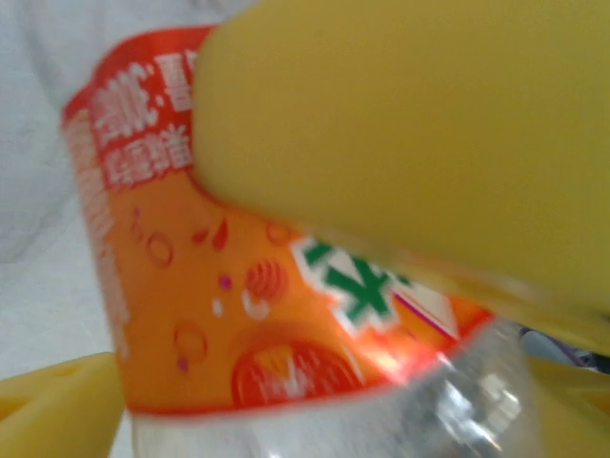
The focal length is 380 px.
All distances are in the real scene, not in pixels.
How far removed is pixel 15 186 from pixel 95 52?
18.5cm

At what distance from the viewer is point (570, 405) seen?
6.4 cm

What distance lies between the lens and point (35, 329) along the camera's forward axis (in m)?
0.26

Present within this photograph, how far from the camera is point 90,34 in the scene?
397 mm

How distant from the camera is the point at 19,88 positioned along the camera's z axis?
0.33m

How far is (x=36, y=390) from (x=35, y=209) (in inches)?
10.76

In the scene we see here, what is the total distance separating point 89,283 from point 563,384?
303 mm

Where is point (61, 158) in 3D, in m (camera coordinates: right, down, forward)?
(-0.205, -0.061, 0.319)

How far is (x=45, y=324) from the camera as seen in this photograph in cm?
25.9

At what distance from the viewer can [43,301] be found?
0.27 meters

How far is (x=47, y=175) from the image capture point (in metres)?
0.31

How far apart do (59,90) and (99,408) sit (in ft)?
1.20

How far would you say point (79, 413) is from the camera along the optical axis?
7.5cm

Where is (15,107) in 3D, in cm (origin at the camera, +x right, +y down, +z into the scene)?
(-24.4, -10.5, 31.8)

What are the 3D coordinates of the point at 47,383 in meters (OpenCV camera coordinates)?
(-0.050, 0.030, 0.073)

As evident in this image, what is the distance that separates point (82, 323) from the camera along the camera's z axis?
0.27 metres

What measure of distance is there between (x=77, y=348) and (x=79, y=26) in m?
0.34
